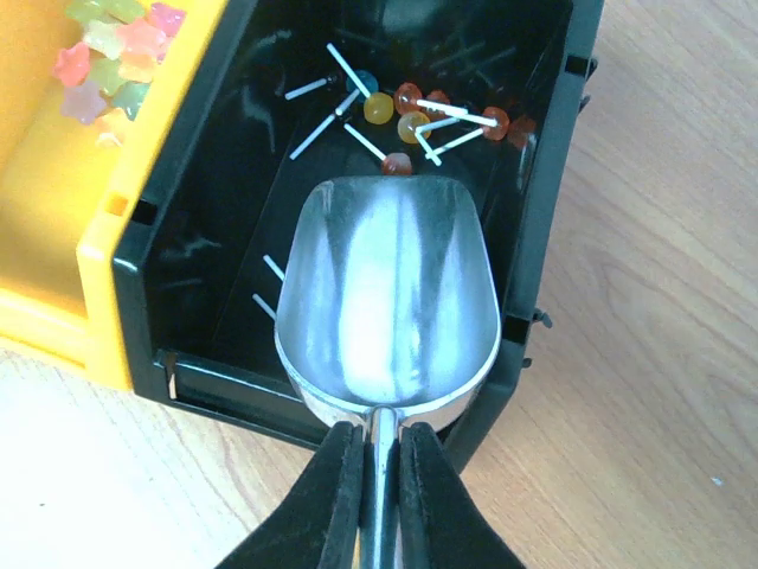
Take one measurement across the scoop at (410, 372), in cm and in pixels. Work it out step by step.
True size ≈ 4.6 cm
Opposite edges: (288, 372), (486, 372)
Apparent size = 486 − 288 = 198 px
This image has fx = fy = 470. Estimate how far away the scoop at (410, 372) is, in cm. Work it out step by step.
Depth = focal length × true size / apparent size = 470 × 4.6 / 198 = 10.9 cm
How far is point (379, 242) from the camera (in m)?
0.126
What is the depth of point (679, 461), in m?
0.197
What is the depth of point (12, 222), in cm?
21.6
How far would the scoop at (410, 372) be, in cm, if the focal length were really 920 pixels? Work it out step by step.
Depth = focal length × true size / apparent size = 920 × 4.6 / 198 = 21.4 cm
